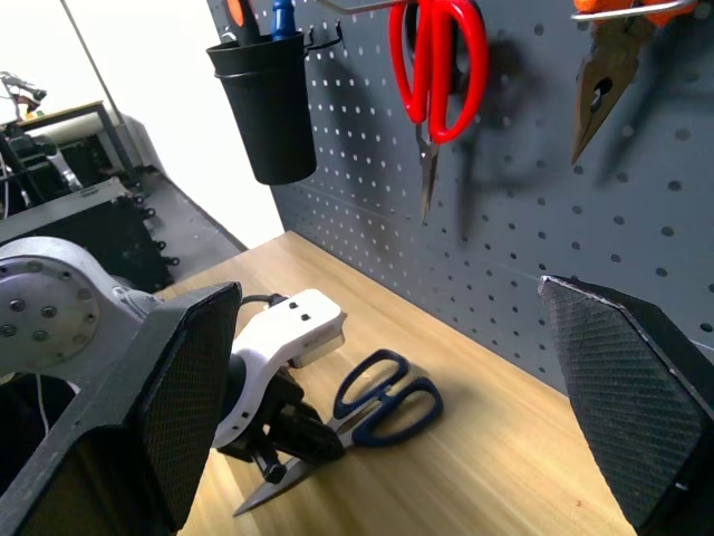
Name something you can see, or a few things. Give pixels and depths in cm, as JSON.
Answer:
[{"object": "steel scissors", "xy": [385, 395], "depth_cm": 38.1}]

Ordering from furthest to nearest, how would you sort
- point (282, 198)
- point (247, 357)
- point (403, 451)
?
1. point (282, 198)
2. point (403, 451)
3. point (247, 357)

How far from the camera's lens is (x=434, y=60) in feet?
0.831

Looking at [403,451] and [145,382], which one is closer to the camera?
[145,382]

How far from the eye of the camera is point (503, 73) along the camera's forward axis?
0.261 m

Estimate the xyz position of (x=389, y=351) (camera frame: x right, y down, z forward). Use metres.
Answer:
(0.037, 0.080, 0.417)

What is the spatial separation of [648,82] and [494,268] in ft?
0.594

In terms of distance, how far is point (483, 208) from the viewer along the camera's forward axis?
331mm

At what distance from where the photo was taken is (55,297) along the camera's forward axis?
0.210 meters

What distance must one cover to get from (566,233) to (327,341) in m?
0.167

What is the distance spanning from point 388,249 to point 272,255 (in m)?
0.251

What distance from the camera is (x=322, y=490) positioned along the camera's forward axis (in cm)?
32.7

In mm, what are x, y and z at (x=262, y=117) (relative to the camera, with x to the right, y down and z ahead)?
(-74, -125, 368)

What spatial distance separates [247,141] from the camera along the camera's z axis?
1.278ft

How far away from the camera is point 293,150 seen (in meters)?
0.391

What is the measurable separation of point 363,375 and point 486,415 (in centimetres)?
12.1

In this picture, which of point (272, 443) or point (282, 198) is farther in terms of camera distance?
point (282, 198)

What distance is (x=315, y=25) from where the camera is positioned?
394mm
